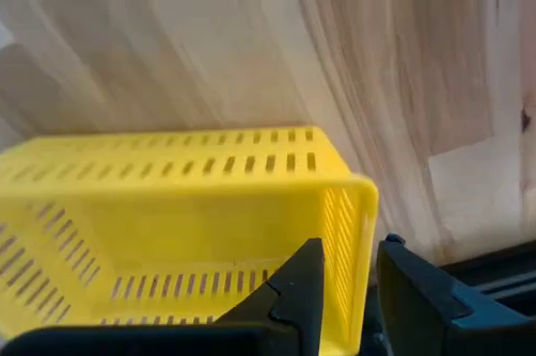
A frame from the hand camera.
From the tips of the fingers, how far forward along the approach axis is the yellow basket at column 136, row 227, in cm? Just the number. 6.7
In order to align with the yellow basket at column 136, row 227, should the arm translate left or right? left
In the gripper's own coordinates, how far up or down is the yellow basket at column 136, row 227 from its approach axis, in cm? 2.5 down
